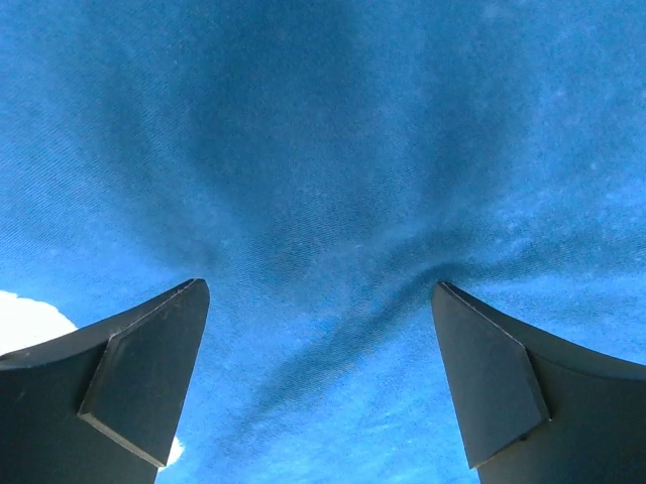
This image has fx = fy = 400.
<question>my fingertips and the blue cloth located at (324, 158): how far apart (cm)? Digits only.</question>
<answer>4.9</answer>
